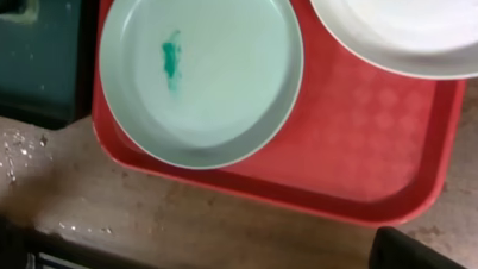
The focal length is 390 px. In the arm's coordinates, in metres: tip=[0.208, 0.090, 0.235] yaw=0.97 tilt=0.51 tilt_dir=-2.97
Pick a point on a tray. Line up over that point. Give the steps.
Tray: pixel (351, 166)
Going straight down, the gripper lands at: (301, 126)
Offset right in the picture: about 0.040 m
Offset up in the picture: about -0.030 m
Picture right, in the arm's axes = (cos(yaw), sin(yaw)) = (cos(0.97), sin(0.97)) = (0.565, 0.825)
Picture up, in the arm's axes = (-sin(yaw), cos(yaw)) = (-0.825, 0.565)
Move = offset right * picture right + offset up * picture up = 0.040 * (0.565, 0.825) + (-0.030) * (-0.825, 0.565) = (0.047, 0.016) m
Target = tip + move = (0.208, 0.090) + (0.047, 0.016) = (0.255, 0.106) m
Length of the move = sqrt(0.047^2 + 0.016^2) = 0.050 m
Already lined up (within 0.02 m)? 0.050 >= 0.02, so no
